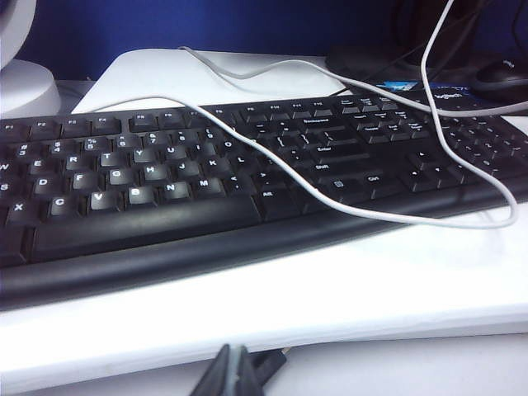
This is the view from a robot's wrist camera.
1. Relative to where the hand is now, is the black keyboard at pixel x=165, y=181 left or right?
Left
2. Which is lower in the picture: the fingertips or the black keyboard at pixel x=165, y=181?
The fingertips
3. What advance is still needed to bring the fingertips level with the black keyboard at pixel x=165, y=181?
Roughly 129 mm
